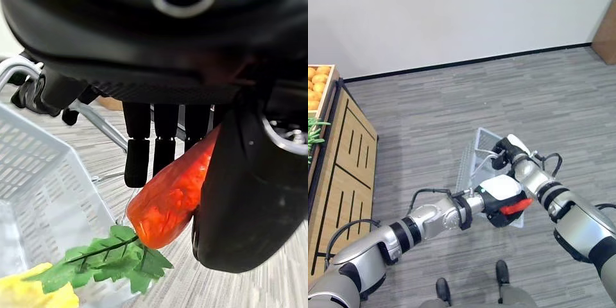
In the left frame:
Operator: Compare the depth of point (153, 62) and point (206, 195). Which is farther?
Robot: It's point (206, 195).
Operator: Report the depth value at point (237, 126).
Robot: 60 mm from the camera.
Operator: Need the closer of point (41, 29) and point (224, 234) to the camera.
Robot: Point (41, 29) is nearer.
Operator: Can you tell if point (307, 213) is more than 40 mm away from the camera?
Robot: yes
Operator: Find the depth of point (220, 148).
Robot: Roughly 68 mm from the viewpoint.
Operator: Roughly how far is point (220, 148) from point (153, 62) in the actual scene?
Robot: It's about 36 mm.
